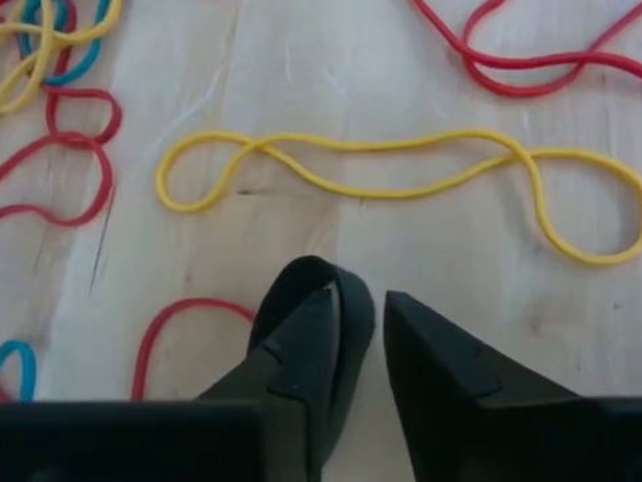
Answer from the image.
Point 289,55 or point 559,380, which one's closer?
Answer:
point 559,380
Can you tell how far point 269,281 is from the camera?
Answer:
127 mm
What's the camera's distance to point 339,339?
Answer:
105 mm
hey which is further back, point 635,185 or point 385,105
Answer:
point 385,105
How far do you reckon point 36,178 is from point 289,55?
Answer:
100 mm
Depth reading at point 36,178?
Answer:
155 mm
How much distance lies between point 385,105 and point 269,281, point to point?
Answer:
64 mm
